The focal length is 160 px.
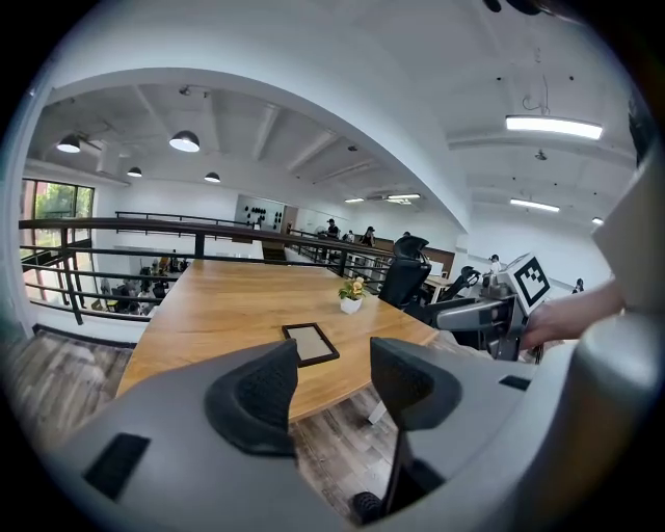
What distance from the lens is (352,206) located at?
222.88 inches

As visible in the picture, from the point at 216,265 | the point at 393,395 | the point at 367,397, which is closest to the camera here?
the point at 393,395

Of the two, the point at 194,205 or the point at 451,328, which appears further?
the point at 194,205

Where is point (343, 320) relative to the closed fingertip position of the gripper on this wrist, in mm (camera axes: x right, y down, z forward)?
(32, 157, 459)

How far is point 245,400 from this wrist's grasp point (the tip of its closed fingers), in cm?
7.8

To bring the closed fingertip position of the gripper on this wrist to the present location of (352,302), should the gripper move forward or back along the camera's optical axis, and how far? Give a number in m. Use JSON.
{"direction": "forward", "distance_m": 0.504}

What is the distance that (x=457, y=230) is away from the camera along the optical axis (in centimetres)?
424.0

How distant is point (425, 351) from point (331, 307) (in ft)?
2.022

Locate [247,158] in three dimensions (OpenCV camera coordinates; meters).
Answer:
(-2.842, -3.568, 4.275)

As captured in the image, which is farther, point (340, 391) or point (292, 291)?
point (292, 291)

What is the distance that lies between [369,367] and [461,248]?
221.35 inches

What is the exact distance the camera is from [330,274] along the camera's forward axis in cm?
118.5

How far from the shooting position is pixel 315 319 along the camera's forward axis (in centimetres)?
53.3

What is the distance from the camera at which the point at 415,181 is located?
2.059m

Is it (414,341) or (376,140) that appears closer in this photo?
(414,341)

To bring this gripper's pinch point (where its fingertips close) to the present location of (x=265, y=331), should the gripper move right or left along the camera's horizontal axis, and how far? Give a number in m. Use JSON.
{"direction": "left", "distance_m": 0.199}

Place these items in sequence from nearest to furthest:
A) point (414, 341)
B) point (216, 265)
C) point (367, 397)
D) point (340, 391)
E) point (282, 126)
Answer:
point (340, 391), point (414, 341), point (216, 265), point (367, 397), point (282, 126)

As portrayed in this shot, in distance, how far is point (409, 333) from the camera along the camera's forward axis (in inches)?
21.84

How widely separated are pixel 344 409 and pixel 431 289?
206.5cm

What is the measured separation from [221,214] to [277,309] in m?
5.634

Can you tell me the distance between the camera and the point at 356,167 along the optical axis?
4.241 meters

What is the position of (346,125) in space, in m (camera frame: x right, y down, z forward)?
(0.131, -1.339, 1.204)

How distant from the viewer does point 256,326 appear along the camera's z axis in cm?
41.5

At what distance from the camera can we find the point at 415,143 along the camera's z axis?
176.7 cm

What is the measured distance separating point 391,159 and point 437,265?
1.969 m

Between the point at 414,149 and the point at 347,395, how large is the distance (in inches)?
105.23

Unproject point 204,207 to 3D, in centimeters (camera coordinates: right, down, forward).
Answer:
(-421.6, -189.2, 412.3)
